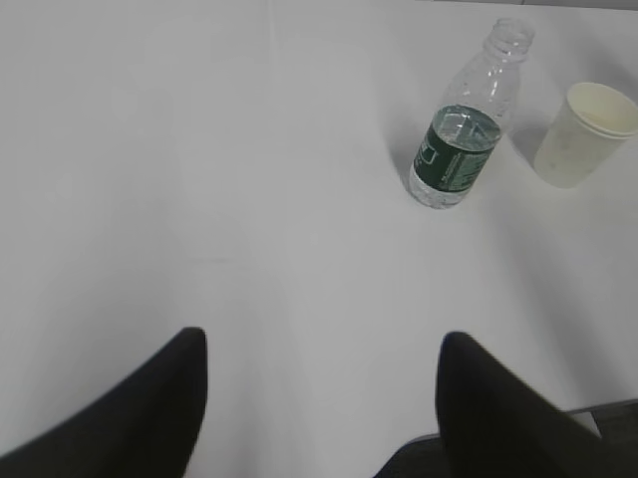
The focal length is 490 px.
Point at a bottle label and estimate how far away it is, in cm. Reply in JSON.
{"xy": [449, 168], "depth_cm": 41.5}
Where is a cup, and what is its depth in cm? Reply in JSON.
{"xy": [596, 119], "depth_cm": 46.4}
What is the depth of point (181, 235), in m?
0.393
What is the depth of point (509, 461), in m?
0.082
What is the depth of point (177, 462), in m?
0.099
